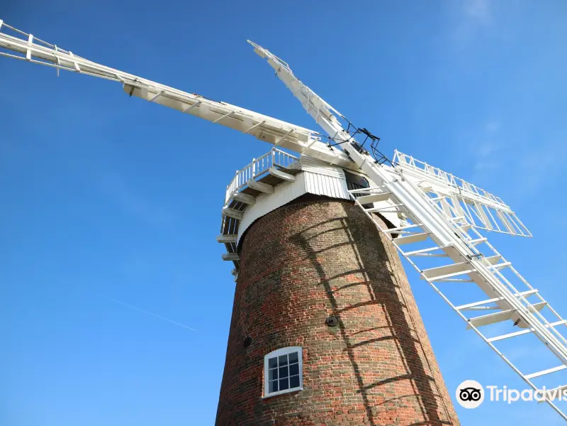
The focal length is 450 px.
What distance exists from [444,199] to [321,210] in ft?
19.6

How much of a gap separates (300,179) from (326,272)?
10.7ft

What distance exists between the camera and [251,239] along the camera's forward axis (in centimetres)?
1416

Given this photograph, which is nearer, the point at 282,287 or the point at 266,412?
the point at 266,412

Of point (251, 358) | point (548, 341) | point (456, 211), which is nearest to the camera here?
point (548, 341)

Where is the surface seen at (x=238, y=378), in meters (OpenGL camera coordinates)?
(-1.12, -4.12, -11.27)

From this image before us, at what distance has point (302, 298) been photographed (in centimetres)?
1145

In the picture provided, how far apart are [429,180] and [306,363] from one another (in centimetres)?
943

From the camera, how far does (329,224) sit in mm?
12866

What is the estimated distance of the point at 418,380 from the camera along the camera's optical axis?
10.5 meters

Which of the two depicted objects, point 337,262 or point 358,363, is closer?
point 358,363

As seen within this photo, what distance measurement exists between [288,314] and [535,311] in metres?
5.66

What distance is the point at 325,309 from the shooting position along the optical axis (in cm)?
1114

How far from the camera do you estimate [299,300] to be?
37.6 feet

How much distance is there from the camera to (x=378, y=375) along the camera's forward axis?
10.0 m

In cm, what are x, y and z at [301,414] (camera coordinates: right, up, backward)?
(39, -433, -967)

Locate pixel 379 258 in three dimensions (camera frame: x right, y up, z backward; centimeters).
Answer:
(271, -129, -1264)

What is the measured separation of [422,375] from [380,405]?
172 cm

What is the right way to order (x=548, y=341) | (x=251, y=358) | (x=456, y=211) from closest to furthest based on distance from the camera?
1. (x=548, y=341)
2. (x=251, y=358)
3. (x=456, y=211)

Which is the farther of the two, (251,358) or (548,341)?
(251,358)

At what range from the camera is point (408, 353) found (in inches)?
428

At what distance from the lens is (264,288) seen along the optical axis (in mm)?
12293

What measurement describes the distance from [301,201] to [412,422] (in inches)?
260
